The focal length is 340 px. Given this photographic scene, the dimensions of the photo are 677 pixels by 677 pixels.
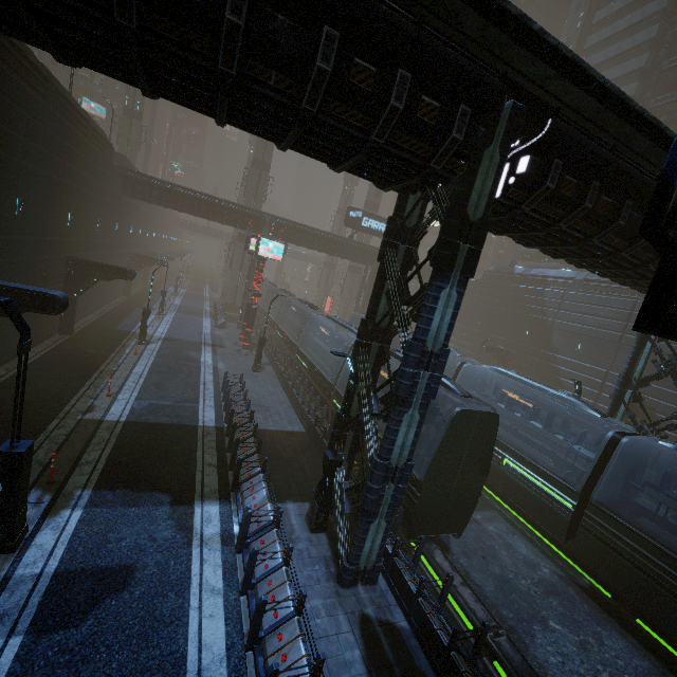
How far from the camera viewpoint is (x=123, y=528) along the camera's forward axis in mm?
8883

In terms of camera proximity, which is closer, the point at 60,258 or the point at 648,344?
the point at 648,344

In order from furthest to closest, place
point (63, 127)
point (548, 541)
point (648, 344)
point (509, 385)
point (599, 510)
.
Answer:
point (509, 385)
point (63, 127)
point (648, 344)
point (548, 541)
point (599, 510)

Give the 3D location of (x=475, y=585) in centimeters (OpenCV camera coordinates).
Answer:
(462, 833, 1142)

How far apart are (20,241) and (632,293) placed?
40643 mm

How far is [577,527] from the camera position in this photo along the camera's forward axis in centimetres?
1318

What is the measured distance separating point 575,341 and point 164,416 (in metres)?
33.6

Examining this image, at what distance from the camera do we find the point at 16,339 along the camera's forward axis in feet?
55.0

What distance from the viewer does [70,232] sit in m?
20.9

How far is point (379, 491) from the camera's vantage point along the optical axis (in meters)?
8.29

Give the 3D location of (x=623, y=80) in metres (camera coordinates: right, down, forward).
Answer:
(33.98, -30.70, 40.34)

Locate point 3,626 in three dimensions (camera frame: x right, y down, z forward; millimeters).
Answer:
(-6162, 5306, 6230)

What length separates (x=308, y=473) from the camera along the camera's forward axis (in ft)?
44.0

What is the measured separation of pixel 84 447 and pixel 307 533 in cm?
816

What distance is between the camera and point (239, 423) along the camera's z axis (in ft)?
48.8

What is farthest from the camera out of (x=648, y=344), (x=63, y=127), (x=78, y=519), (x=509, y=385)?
(x=509, y=385)

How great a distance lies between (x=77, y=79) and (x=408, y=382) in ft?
258

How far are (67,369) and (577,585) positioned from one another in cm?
2410

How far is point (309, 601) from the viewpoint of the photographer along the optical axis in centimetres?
820

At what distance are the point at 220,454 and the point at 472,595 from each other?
9.64 m

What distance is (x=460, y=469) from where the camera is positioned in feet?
36.9

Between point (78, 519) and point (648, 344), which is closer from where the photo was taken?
point (78, 519)

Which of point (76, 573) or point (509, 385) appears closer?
point (76, 573)
